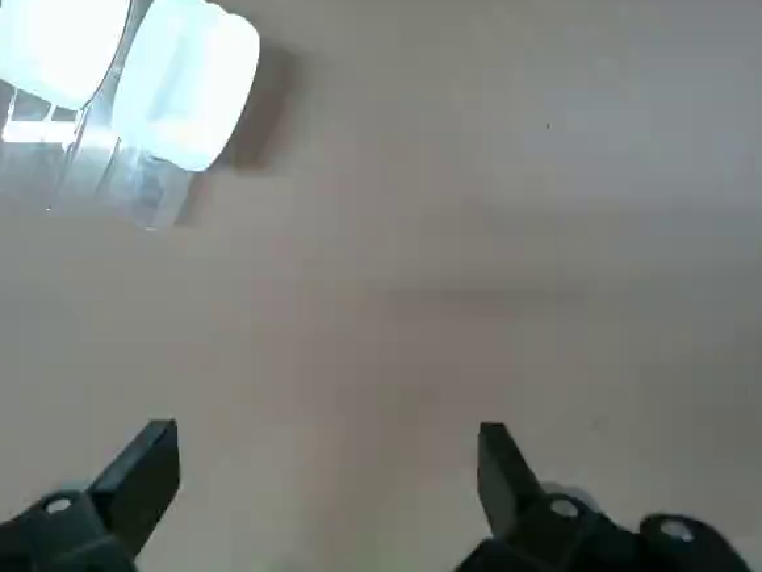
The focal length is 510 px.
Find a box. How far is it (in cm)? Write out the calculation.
Location: (187, 74)
Edges: (155, 158), (216, 4)
Apparent size = sqrt((216 - 155)**2 + (158 - 4)**2) = 166 px
Real size ~ 15.9 cm
Distance = focal length * real size / apparent size = 510 * 15.9 / 166 = 48.8 cm
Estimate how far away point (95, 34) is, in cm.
40.4
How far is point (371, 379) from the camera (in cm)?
65.1
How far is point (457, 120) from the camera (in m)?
0.60
